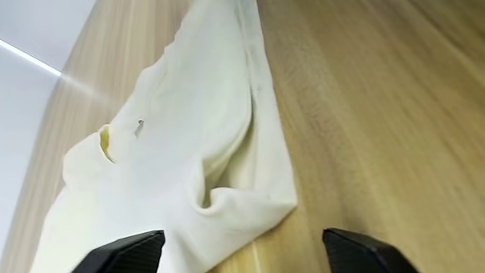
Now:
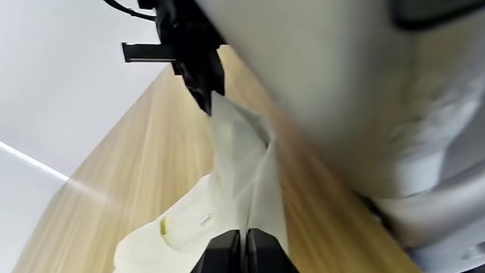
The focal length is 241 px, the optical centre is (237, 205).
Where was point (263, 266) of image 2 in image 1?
on the gripper
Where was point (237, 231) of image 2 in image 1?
on the gripper
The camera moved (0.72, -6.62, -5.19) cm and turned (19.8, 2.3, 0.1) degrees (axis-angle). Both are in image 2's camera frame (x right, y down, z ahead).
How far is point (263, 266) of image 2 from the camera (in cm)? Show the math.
Match in image 1: it moves with the camera, so can't triangulate
Depth: about 6.9 cm
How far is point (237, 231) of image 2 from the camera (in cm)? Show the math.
Match in image 1: it moves with the camera, so can't triangulate
Depth: about 9.3 cm
